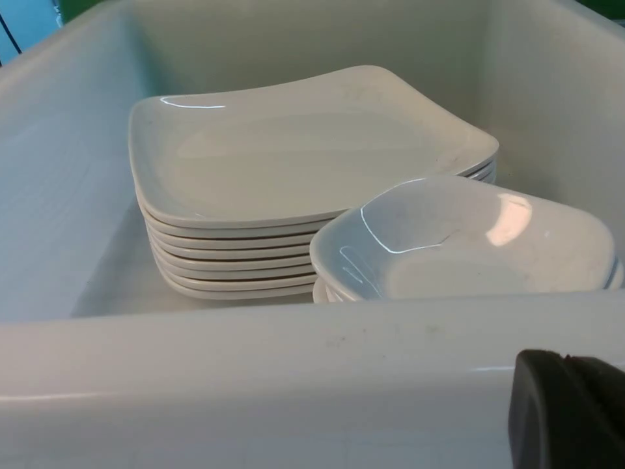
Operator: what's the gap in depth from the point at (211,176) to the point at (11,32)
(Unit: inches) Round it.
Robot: That's about 25 inches.
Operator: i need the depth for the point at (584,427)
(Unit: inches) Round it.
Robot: About 3 inches from the camera.
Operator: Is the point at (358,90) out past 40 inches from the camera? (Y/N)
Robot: N
